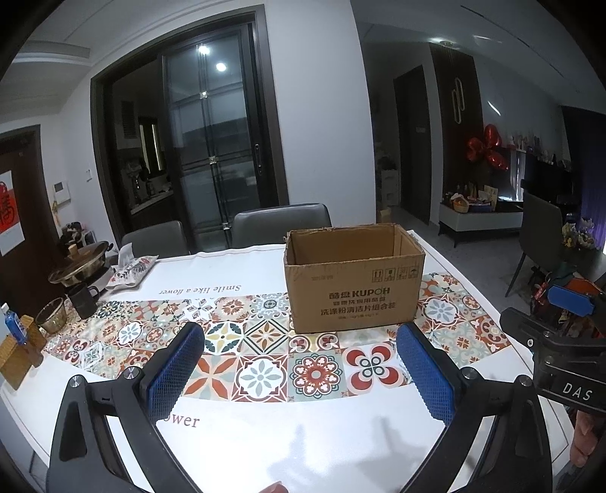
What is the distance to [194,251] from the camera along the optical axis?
5.682 ft

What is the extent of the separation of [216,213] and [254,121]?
72.4 cm

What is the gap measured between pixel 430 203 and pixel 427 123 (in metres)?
1.014

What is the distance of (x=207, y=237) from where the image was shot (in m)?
1.736

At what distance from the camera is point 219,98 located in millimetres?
1254

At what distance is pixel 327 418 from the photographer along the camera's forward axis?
264mm

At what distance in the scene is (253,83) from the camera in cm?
120.0

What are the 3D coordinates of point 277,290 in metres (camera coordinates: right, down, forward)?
(-0.055, 0.078, 0.564)

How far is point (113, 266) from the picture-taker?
68.8 cm

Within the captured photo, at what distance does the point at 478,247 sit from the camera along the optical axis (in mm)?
2006

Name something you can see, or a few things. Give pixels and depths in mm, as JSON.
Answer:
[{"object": "tablecloth", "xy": [242, 436], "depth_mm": 245}, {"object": "box", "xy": [354, 281], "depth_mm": 357}]

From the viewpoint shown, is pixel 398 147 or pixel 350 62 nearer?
pixel 350 62

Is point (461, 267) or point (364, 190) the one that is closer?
point (364, 190)

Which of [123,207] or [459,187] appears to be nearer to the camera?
[123,207]

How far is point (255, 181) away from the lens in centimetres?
153.8

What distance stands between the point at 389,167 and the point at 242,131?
9.031 ft

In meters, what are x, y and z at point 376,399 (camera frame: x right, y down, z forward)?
(0.110, 0.204, 0.280)

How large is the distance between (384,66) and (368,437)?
13.493 ft
